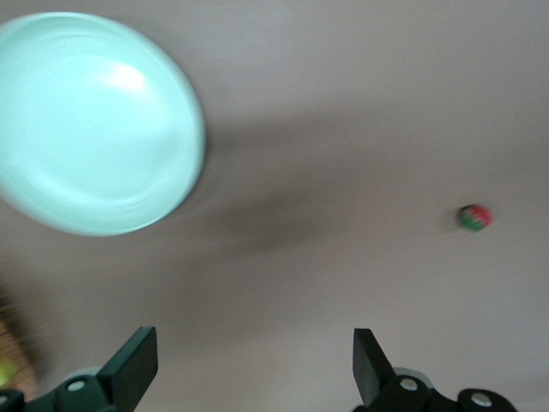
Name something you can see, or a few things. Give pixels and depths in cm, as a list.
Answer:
- plate (94, 120): 31.6 cm

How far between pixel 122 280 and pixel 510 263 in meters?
0.49

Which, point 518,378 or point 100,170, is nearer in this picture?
point 100,170

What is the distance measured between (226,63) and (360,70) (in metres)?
0.13

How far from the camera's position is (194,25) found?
30.2 cm

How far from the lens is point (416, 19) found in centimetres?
31.9

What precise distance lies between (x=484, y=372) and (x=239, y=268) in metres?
0.41

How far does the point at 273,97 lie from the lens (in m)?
0.33

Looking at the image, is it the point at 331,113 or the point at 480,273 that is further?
the point at 480,273

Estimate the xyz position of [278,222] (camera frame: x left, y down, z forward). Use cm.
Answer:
(-0.1, 1.5, 37.8)

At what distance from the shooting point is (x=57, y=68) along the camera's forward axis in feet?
0.97

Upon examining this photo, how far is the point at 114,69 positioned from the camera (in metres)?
0.30

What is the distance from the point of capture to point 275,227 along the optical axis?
1.247ft

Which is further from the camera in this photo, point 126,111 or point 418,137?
point 418,137

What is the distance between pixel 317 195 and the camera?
371 mm

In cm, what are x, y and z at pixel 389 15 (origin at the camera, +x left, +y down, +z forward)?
(-10.8, -18.6, 31.6)

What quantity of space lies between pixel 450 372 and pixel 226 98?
49.4 cm

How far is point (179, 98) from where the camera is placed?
0.30 metres
